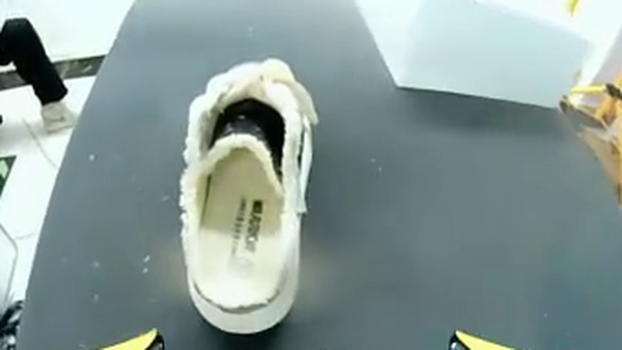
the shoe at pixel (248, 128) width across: 83 mm
